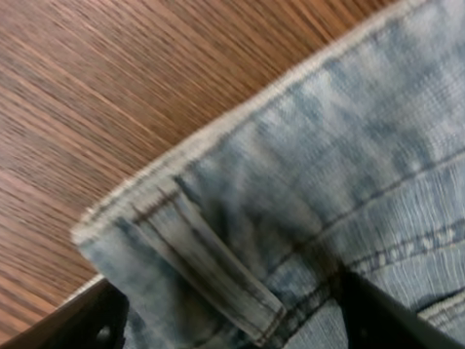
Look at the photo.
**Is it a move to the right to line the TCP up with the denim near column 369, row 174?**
yes

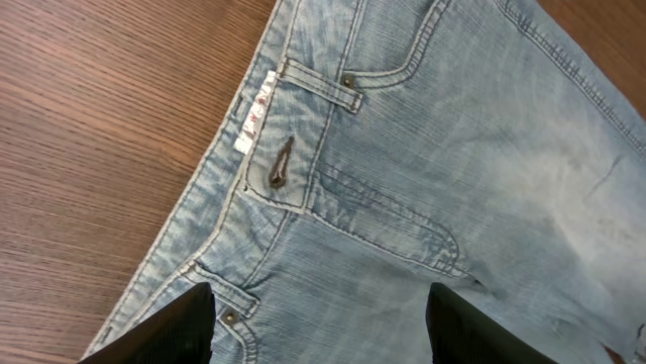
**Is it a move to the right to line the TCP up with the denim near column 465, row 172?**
yes

